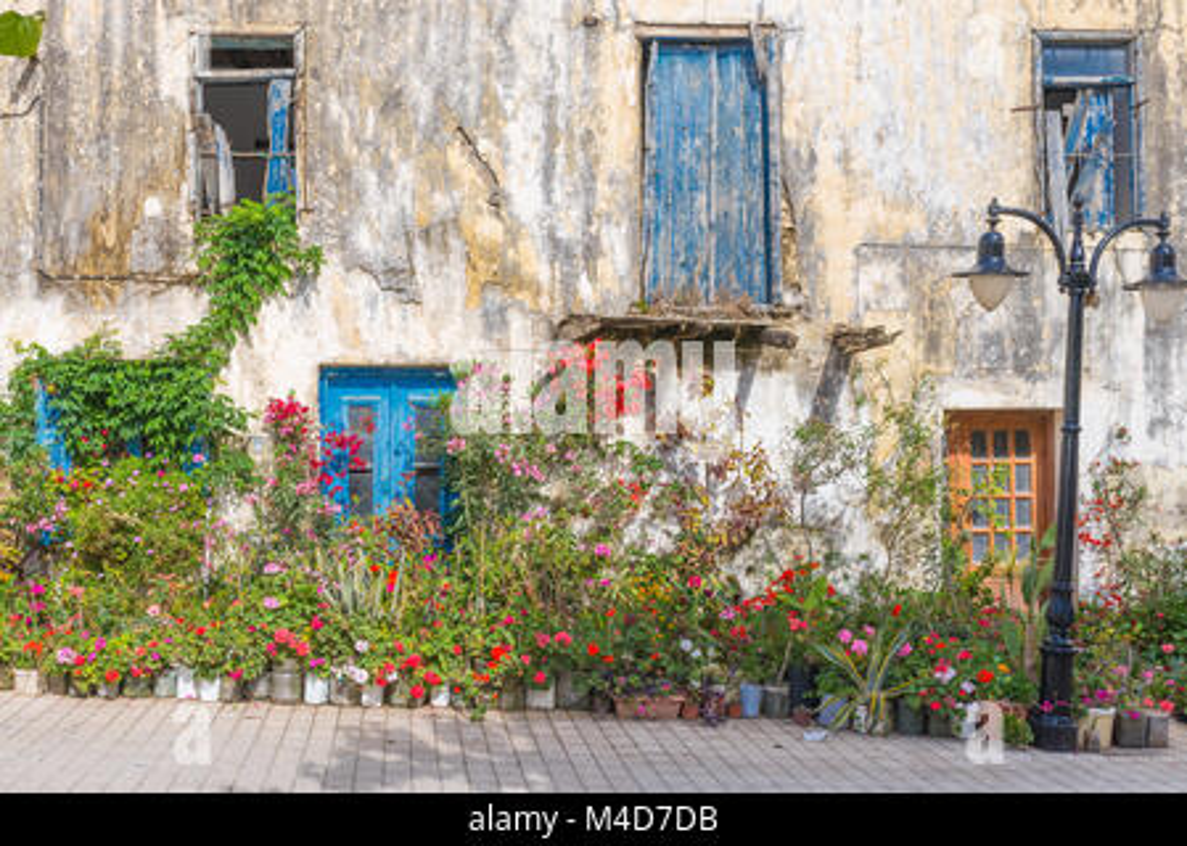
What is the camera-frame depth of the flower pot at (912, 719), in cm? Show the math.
Edge pixels: (909, 698), (909, 736)
Physical size across the line of sight ≈ 24.5 cm
Size in pixels = 736 − 698 = 38 px
Focal length ≈ 1210 px
Distance from the camera = focal length × physical size ÷ size in pixels = 1210 × 24.5 ÷ 38 = 780.1 cm
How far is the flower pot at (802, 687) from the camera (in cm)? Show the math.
Edge pixels: (802, 661), (802, 708)
Physical size across the line of sight ≈ 31.9 cm
Size in pixels = 708 − 661 = 47 px
Distance from the camera = focal length × physical size ÷ size in pixels = 1210 × 31.9 ÷ 47 = 821.3 cm
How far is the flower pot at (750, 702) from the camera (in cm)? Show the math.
Edge pixels: (751, 682), (751, 718)
Physical size across the line of sight ≈ 24.5 cm
Size in pixels = 718 − 682 = 36 px
Distance from the camera = focal length × physical size ÷ size in pixels = 1210 × 24.5 ÷ 36 = 823.5 cm
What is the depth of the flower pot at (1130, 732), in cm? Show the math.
Edge pixels: (1130, 710), (1130, 748)
Physical size across the line of sight ≈ 24.6 cm
Size in pixels = 748 − 710 = 38 px
Distance from the camera = focal length × physical size ÷ size in pixels = 1210 × 24.6 ÷ 38 = 783.3 cm
